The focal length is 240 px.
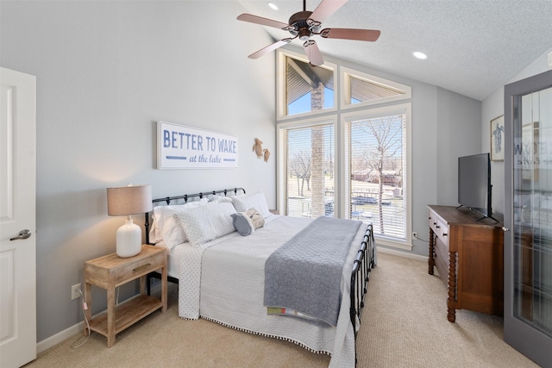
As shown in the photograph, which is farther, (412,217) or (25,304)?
(412,217)

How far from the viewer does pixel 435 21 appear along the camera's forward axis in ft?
7.02

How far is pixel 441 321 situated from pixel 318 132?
3.56 m

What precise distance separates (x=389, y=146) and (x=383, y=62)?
1338mm

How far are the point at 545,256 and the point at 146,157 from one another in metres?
3.75

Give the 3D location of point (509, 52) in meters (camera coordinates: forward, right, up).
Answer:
(2.16, 2.10, 1.19)

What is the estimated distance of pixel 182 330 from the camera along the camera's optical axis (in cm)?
216

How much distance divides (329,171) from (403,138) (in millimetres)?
1407

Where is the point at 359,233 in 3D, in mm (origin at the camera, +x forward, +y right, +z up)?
(2764, 956, -575)

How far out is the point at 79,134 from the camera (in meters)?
2.14

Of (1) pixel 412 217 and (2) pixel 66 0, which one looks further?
(1) pixel 412 217

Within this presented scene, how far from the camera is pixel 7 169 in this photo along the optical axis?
167 cm

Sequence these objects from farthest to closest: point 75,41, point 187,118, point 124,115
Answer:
1. point 187,118
2. point 124,115
3. point 75,41

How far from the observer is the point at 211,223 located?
8.61 feet

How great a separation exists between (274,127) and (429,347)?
436cm

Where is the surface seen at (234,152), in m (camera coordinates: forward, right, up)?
(4.01, -0.70, 0.52)

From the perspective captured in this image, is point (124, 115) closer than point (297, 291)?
No

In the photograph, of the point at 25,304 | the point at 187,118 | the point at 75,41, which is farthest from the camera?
the point at 187,118

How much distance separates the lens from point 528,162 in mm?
1944

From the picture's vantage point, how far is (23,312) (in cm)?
174

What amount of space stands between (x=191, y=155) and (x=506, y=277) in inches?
138

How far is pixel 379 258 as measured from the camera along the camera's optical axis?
3.91 meters

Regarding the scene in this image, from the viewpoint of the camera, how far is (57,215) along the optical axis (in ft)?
6.59
